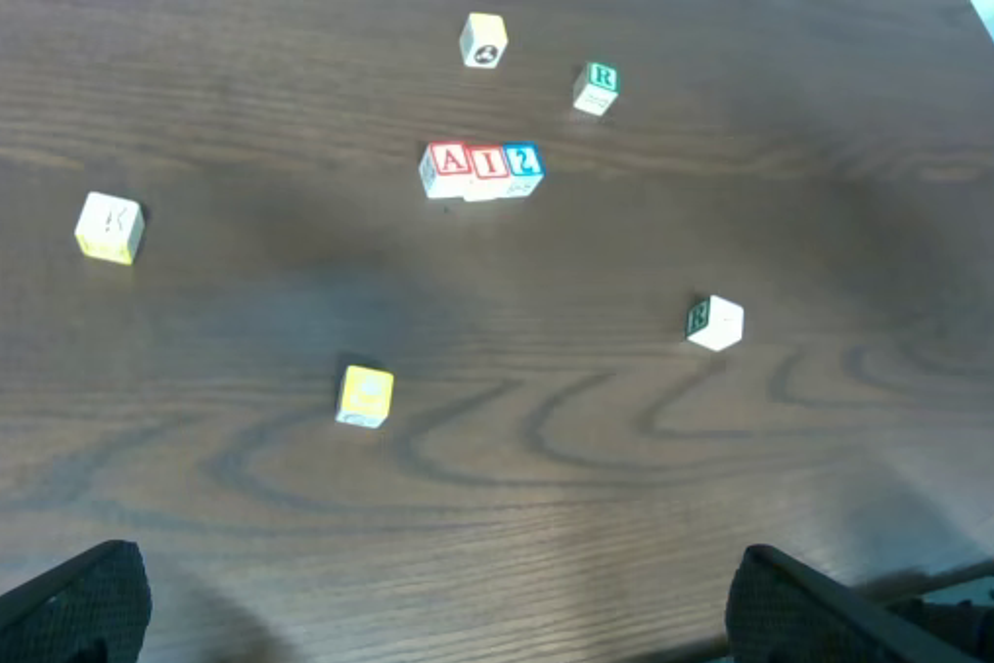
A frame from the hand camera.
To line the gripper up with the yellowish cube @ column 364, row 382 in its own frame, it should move 0.043 m to the left and 0.121 m down.
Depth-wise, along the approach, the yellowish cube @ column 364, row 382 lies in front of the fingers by 0.281 m.
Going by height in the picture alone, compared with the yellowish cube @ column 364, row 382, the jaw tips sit lower.
